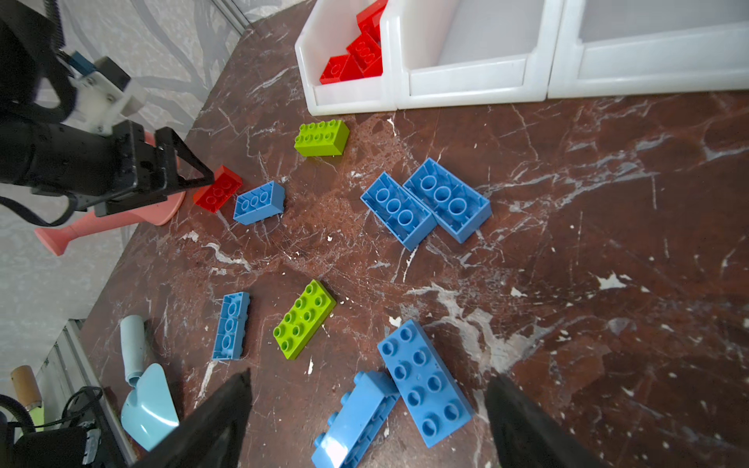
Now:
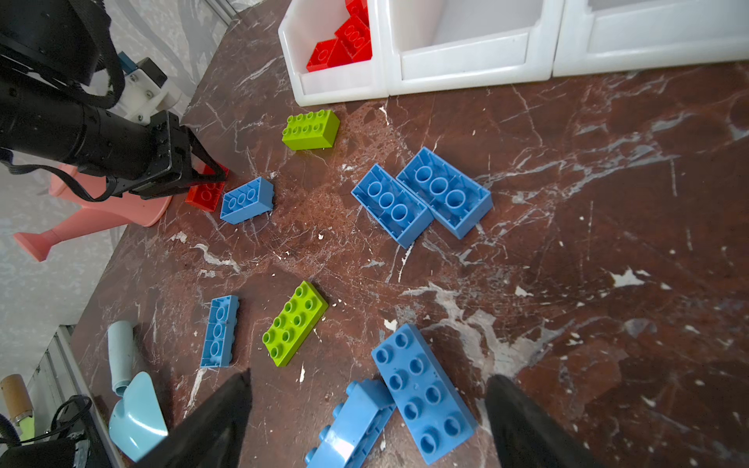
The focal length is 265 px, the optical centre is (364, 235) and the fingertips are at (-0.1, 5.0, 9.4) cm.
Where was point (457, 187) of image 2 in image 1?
[459, 196]
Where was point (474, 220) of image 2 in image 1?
[474, 226]
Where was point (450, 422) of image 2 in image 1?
[450, 408]
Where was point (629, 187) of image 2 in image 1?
[614, 199]
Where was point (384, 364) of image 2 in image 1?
[390, 356]
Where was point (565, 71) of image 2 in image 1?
[558, 94]
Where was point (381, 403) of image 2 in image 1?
[386, 392]
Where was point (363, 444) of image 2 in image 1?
[368, 430]
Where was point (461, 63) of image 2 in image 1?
[465, 83]
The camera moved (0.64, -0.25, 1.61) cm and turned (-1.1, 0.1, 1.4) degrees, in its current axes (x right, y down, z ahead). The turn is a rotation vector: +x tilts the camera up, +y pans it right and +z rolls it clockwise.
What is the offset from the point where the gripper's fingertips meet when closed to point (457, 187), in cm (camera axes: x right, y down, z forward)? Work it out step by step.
Same point in image 1: (459, 196)
Lens distortion: small
Corrected for the turn = (459, 196) rotated by (1.1, -0.1, -1.4) degrees = (458, 189)
Disparity in y = 189 - 187 = 2 px, too small to triangulate
Estimated depth: about 18.9 cm
Right of the camera: about 6.7 cm
Down from the camera: about -3.2 cm
Offset = (right, down, depth) - fingertips = (6.7, -3.2, 18.9) - (-0.1, 5.0, 9.4) = (6.8, -8.2, 9.5) cm
Between the fingers? no
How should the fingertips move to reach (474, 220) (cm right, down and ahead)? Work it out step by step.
Same point in image 1: (474, 226)
Lens distortion: small
Corrected for the turn = (474, 226) rotated by (1.1, -0.1, -1.4) degrees = (473, 218)
Disparity in y = 218 - 220 = -2 px, too small to triangulate
Estimated depth: about 17.9 cm
Right of the camera = (x - centre x) * depth / focal length = (474 - 364) * 17.9 / 265 = 7.4 cm
Down from the camera = (y - centre y) * depth / focal length = (220 - 235) * 17.9 / 265 = -1.0 cm
Offset = (right, down, depth) - fingertips = (7.4, -1.0, 17.9) - (-0.1, 5.0, 9.4) = (7.5, -6.0, 8.5) cm
Between the fingers? no
